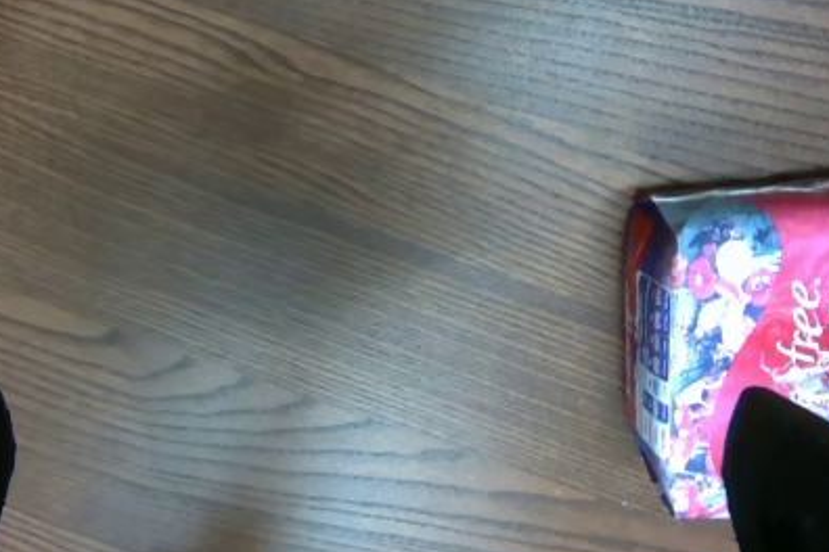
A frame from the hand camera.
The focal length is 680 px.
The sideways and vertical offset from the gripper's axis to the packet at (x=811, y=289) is 0.168 m to the right and 0.071 m down.
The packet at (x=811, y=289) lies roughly 0.227 m from the fingertips.
